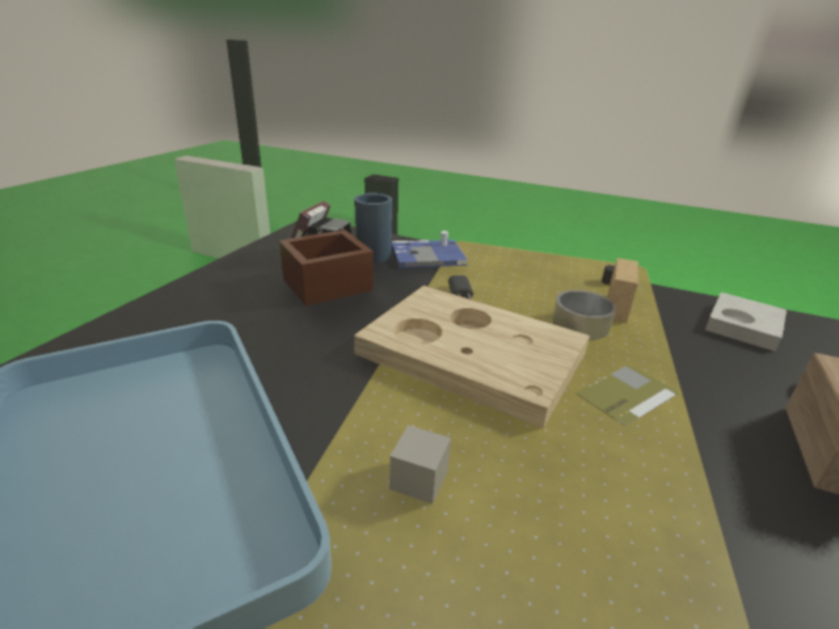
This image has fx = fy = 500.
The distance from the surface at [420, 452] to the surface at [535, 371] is 6.3 in.
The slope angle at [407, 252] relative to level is 2 degrees.
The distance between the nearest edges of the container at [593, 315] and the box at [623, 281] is 0.2 in.
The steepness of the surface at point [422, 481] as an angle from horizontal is 90 degrees.
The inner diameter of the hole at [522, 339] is 0.8 in.
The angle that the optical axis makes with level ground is 29 degrees.
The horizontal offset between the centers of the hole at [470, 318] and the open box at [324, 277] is 8.2 in.
